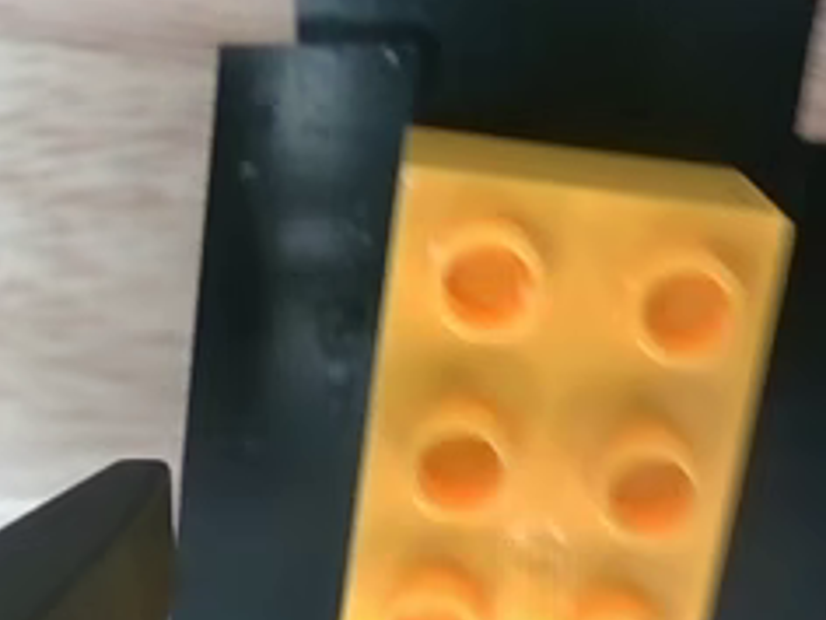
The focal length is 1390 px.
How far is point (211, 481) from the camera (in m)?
0.144
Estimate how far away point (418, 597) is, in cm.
11.9
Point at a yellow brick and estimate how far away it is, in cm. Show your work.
Pixel: (575, 327)
Opposite edges: (362, 481), (726, 530)
Size in pixels = √((726 - 362)² + (530 - 481)²) = 367 px
Actual size ≈ 3.2 cm
Depth = focal length × actual size / size in pixels = 1390 × 3.2 / 367 = 12.1 cm
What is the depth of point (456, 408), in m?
0.117
